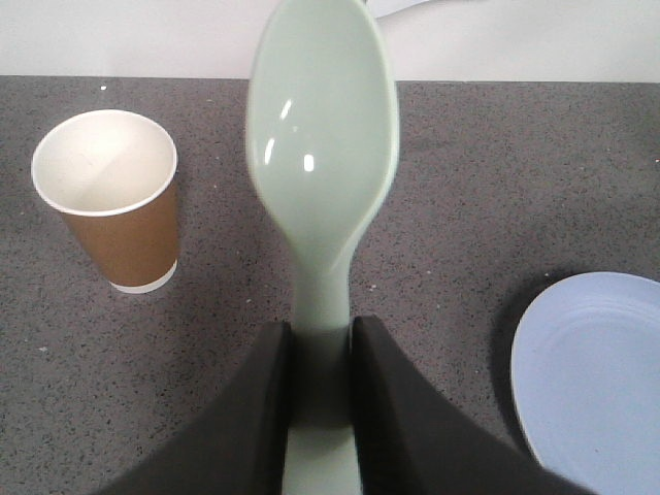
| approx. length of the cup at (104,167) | 12.8 centimeters |
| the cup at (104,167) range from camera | 38.1 centimeters |
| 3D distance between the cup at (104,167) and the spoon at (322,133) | 29.9 centimeters |
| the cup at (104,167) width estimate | 8.2 centimeters |
